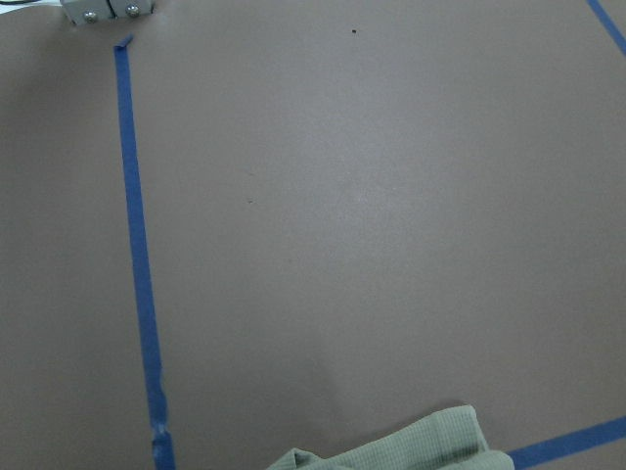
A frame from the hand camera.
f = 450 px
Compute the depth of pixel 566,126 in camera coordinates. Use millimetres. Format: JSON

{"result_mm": 336}

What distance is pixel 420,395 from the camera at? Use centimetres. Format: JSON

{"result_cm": 25.3}

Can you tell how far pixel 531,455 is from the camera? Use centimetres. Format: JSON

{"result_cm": 24.1}

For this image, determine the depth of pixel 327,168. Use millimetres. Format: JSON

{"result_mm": 314}

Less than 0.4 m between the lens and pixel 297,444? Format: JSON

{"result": true}

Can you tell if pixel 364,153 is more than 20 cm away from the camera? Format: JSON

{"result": true}

